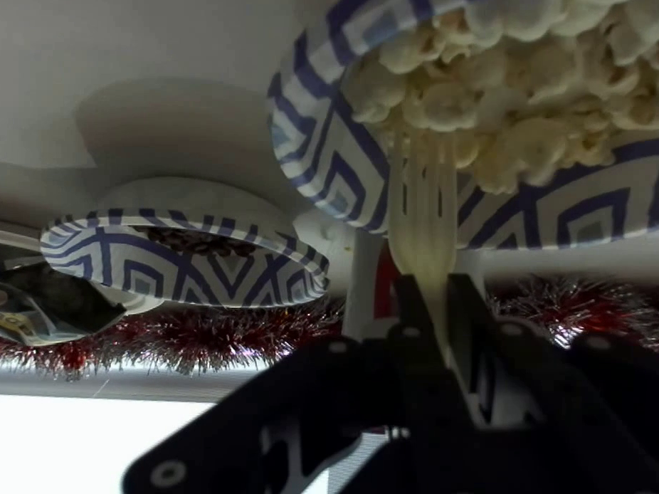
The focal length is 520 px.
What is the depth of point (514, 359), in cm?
10.9
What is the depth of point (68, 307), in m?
0.344
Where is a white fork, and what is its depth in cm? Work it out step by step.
Location: (420, 222)
Endpoints: (389, 246), (455, 247)
Size in the image = √((455 − 389)² + (247 − 246)²) = 66 px
Real size ≈ 2.2 cm
Depth = focal length × real size / size in the image = 520 × 2.2 / 66 = 17.3 cm
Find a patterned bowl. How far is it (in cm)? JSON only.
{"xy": [95, 249], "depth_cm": 29.4}
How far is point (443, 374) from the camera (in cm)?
10.0
